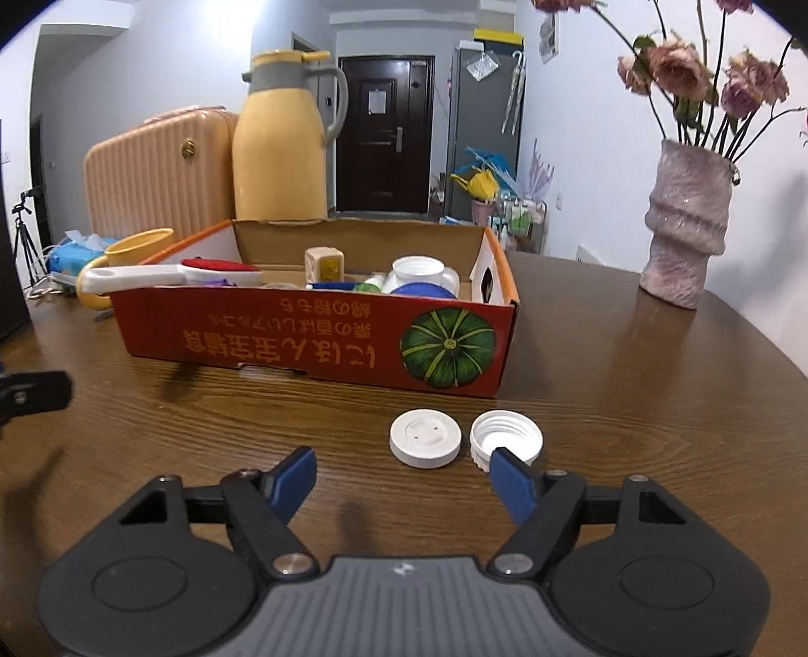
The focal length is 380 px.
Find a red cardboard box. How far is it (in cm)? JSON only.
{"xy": [413, 343], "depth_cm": 23.6}
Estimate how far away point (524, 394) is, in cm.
26.2
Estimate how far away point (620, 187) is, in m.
1.002
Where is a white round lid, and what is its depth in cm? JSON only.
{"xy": [424, 438], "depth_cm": 20.9}
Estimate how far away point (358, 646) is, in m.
0.039
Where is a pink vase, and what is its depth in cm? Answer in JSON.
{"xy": [688, 213], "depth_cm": 37.5}
